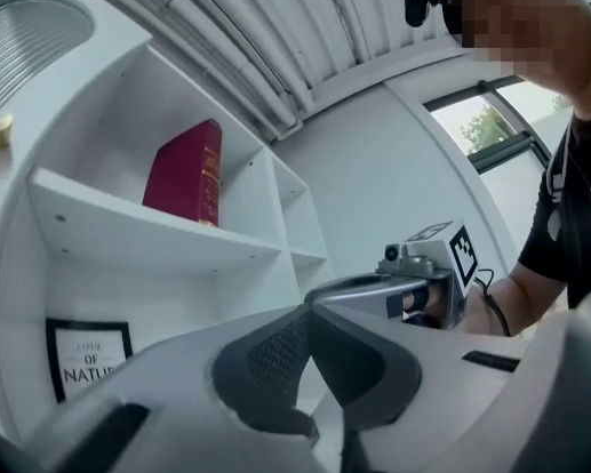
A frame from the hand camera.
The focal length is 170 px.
What's the range from the camera to the point at (433, 167)?
(A) 0.744 metres
(B) 0.379 metres
(A)
distance camera the point at (361, 166)
(A) 0.542 metres
(B) 0.967 metres
(B)
How far does the point at (399, 281) lie from the point of view of this shot?
(A) 0.148 metres
(B) 0.067 metres
(A)
Please give distance of the point at (260, 261) from the point at (361, 166).
(A) 1.424 metres
(B) 0.897 metres
(B)
Compare the depth of the point at (260, 261) and the point at (295, 97); which is closer to the camera?
(A) the point at (260, 261)
(B) the point at (295, 97)
(A)
Let me know the depth of the point at (337, 265).
(A) 0.947 metres
(B) 0.671 metres
(C) 0.476 metres
(A)
Roughly how far is the point at (433, 167) from the point at (208, 174) in the actual scene?
(A) 0.653 metres
(B) 2.846 metres
(C) 1.067 metres
(D) 1.742 metres
(C)
